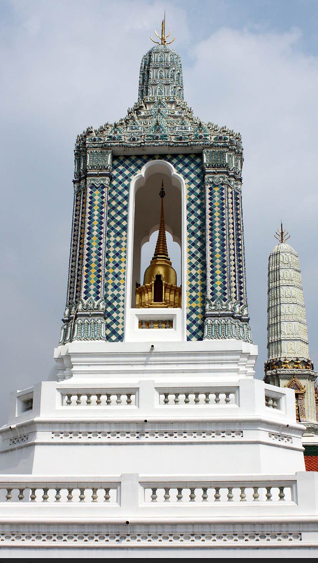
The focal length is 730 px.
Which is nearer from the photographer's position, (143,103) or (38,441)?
(38,441)

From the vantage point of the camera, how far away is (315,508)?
376 inches

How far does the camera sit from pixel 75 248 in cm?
1522

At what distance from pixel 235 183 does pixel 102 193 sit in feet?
9.38

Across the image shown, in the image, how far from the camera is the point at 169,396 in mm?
12020

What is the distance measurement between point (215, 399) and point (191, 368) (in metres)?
1.59

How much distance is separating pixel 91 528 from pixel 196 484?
152 cm

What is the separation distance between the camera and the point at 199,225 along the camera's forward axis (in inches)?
593

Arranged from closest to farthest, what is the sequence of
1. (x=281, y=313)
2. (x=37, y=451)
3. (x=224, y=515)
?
(x=224, y=515), (x=37, y=451), (x=281, y=313)

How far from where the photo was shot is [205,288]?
14.5m

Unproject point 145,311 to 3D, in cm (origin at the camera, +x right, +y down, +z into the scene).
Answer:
(-27, 59, 1452)

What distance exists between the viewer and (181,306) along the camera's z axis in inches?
576

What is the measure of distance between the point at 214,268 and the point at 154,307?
1572 millimetres

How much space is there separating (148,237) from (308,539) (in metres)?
10.7

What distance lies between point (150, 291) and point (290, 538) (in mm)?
7100

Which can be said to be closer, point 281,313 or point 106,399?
point 106,399

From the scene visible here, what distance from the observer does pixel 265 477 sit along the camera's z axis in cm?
983

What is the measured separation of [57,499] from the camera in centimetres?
999

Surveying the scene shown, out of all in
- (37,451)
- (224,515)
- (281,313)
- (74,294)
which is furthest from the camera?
(281,313)

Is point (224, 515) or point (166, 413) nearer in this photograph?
point (224, 515)

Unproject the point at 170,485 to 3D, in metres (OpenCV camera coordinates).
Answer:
(0.16, 2.78, 9.91)

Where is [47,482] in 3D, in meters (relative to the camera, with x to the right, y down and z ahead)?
(-1.54, 2.77, 10.05)

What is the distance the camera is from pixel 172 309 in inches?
573
